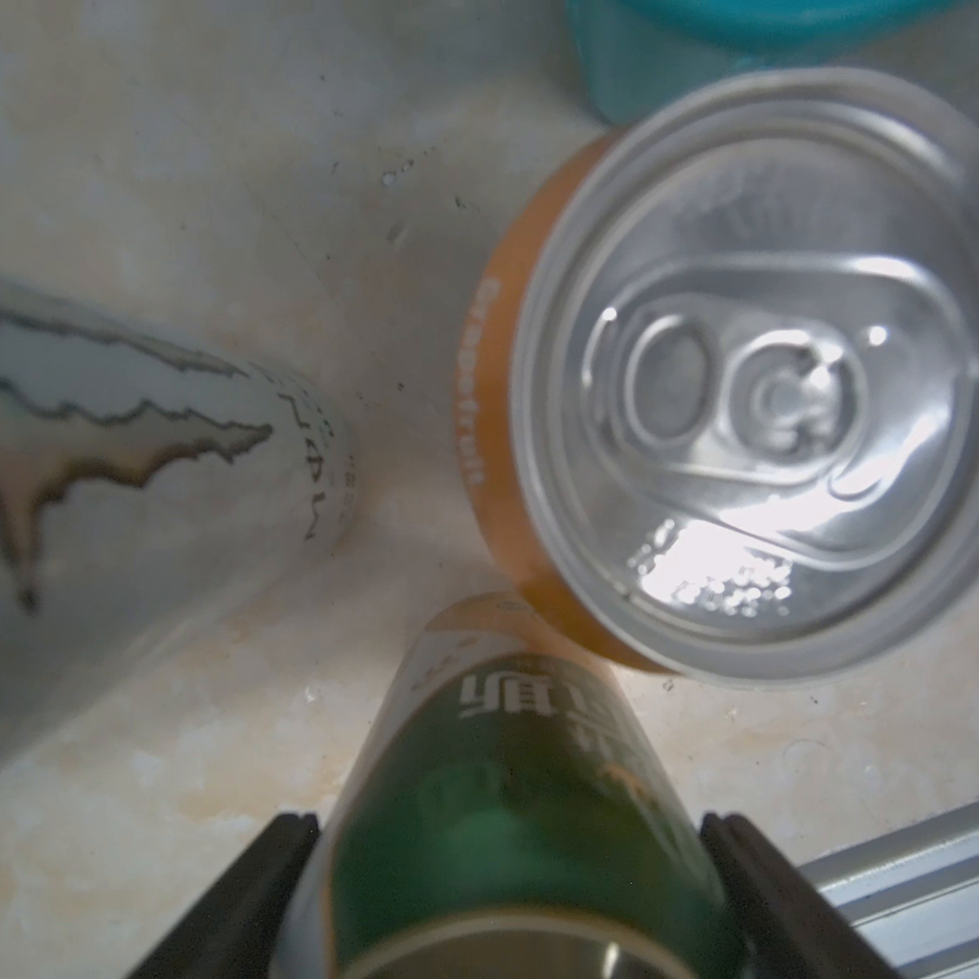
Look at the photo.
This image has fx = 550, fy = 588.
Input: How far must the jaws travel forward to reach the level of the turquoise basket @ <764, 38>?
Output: 11 mm
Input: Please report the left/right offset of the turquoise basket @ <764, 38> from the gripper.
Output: Right 29 mm
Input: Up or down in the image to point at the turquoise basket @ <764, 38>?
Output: Up
